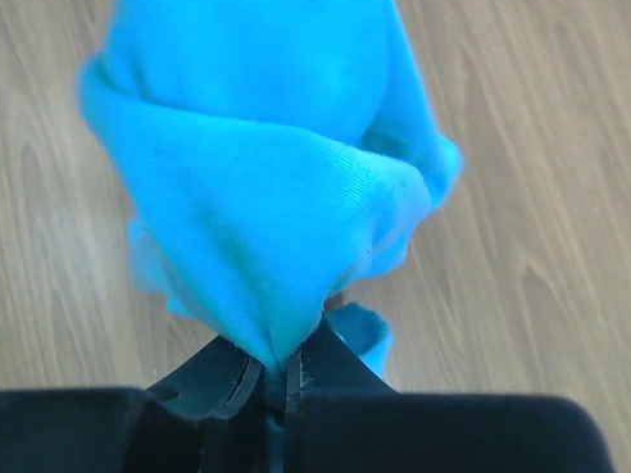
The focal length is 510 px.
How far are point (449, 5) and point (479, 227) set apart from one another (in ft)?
0.63

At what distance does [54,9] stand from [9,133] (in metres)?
0.11

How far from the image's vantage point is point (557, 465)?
3.1 cm

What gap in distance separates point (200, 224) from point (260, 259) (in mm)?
14

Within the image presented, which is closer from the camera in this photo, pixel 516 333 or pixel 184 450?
pixel 184 450

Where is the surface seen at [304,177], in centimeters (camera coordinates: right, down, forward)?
(-0.2, -1.2, 10.3)

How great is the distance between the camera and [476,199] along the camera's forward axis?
0.41m

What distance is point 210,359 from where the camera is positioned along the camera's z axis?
0.09 metres

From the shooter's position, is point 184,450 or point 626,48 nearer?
point 184,450

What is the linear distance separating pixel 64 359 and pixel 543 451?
0.39 m

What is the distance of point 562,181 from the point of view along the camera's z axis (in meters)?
0.42

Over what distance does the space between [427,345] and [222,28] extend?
334 millimetres

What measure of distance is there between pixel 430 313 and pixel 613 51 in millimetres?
284

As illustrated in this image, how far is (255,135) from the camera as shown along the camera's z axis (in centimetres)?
9.9

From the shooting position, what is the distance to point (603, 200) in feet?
1.39

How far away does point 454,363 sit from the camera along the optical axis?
15.36 inches

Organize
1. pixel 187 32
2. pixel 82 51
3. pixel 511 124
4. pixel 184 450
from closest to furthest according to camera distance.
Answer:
pixel 184 450, pixel 187 32, pixel 82 51, pixel 511 124

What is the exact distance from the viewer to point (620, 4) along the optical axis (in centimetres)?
45.0

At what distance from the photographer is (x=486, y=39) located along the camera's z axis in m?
0.43

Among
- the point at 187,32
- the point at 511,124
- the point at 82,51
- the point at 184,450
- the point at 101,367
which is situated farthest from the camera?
the point at 511,124

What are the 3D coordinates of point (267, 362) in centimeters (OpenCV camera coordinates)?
(-0.9, 2.3, 9.3)

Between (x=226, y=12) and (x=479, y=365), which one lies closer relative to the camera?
(x=226, y=12)

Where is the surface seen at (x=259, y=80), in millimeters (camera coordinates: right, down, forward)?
(-11, -32, 102)
